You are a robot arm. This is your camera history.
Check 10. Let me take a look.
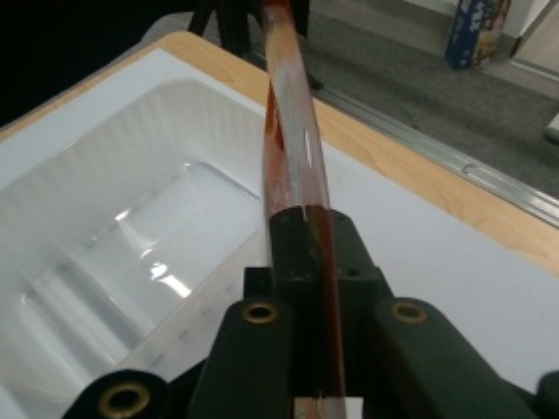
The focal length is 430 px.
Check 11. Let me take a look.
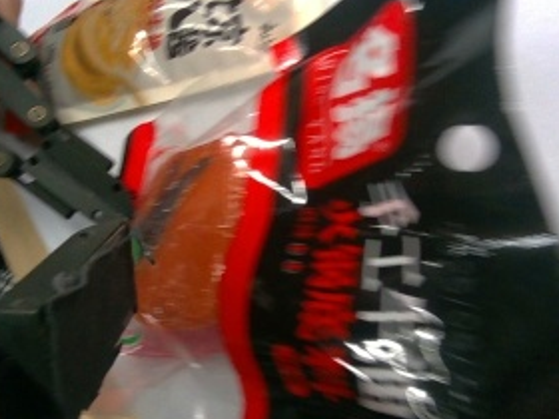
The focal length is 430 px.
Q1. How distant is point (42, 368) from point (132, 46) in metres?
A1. 0.16 metres

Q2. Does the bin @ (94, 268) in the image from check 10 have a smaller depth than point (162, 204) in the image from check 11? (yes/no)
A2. no

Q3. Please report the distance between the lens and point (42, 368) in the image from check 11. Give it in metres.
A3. 0.06 metres

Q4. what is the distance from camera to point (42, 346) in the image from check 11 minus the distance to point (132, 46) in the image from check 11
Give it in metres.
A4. -0.12 metres

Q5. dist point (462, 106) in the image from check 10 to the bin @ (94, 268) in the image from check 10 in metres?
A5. 1.34 metres

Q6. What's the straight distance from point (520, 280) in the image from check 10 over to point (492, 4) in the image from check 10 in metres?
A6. 1.31 metres

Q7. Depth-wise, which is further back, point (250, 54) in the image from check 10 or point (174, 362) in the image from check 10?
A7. point (250, 54) in the image from check 10

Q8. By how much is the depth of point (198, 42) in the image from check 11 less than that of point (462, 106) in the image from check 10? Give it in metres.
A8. 1.23 metres

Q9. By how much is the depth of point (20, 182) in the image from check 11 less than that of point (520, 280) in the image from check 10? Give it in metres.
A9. 0.19 metres

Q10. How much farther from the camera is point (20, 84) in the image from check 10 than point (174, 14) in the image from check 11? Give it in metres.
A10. 0.96 metres

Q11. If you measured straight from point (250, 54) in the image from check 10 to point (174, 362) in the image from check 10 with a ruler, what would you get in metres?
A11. 1.47 metres

